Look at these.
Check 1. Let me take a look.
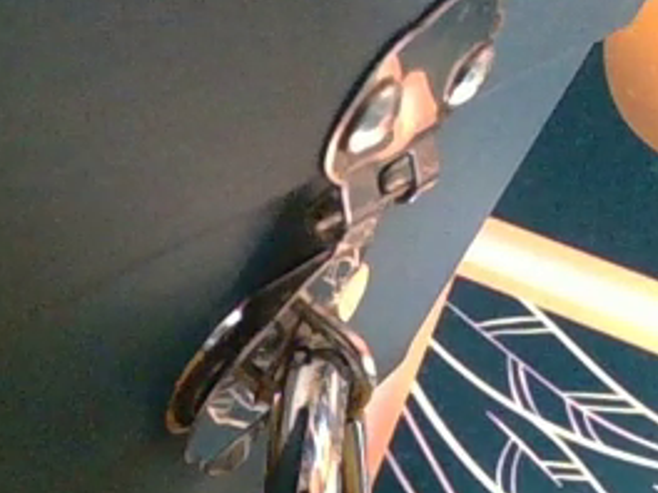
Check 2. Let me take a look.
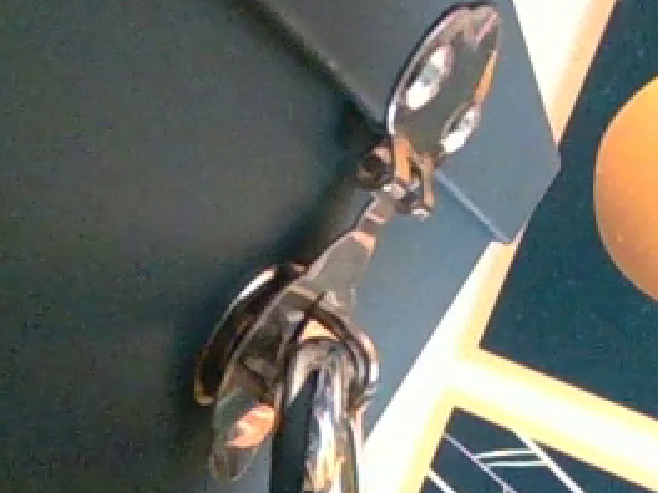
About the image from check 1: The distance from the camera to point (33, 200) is 4.8 cm.
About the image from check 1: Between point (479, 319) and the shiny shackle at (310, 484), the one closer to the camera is the shiny shackle at (310, 484).
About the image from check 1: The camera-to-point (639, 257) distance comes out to 60.3 cm.
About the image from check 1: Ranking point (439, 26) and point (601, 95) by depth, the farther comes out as point (601, 95).
